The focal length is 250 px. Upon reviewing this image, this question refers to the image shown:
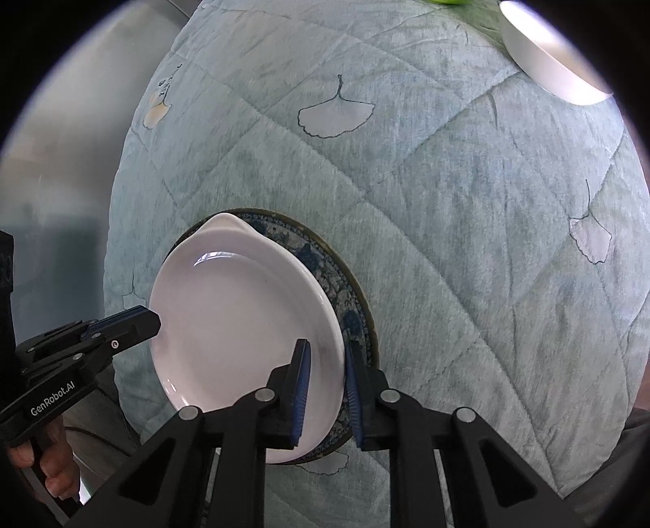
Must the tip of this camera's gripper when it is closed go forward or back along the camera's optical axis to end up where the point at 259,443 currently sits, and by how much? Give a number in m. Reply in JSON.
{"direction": "back", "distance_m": 0.073}

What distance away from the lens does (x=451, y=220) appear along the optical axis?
0.382 feet

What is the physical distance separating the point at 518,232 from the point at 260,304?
146 mm

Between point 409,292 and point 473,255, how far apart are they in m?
0.04

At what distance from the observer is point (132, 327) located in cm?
11.7

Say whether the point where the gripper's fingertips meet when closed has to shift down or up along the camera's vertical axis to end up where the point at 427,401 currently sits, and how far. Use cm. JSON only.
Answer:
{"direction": "down", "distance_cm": 3.1}

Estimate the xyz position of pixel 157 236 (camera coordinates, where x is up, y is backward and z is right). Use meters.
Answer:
(0.034, -0.166, -0.136)

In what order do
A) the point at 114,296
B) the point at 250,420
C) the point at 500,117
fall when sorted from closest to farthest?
the point at 250,420
the point at 500,117
the point at 114,296

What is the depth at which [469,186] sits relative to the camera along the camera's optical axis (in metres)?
0.11

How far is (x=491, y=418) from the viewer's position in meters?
0.11

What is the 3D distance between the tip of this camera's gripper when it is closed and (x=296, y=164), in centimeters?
10.6

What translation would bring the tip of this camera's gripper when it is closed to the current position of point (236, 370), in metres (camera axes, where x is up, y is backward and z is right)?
(-0.016, -0.001, -0.053)

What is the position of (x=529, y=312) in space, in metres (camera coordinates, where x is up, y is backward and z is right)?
(-0.019, -0.104, 0.114)

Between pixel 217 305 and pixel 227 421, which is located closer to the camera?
pixel 227 421

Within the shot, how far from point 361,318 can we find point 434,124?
12.0 centimetres

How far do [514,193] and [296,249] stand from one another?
130 mm

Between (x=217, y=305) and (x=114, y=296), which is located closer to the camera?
(x=217, y=305)

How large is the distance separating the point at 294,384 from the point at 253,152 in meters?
0.14

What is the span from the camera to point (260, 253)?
0.12m

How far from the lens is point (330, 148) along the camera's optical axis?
0.13 metres

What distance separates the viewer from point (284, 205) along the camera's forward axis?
138mm

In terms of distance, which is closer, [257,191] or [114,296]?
[257,191]

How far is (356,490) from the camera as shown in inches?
4.95

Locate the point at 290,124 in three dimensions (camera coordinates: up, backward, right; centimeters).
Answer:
(10.0, -13.9, -2.3)

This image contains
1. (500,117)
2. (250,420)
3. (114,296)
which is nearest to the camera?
(250,420)

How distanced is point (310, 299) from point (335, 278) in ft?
0.06

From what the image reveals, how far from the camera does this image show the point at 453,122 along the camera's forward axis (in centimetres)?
11.4
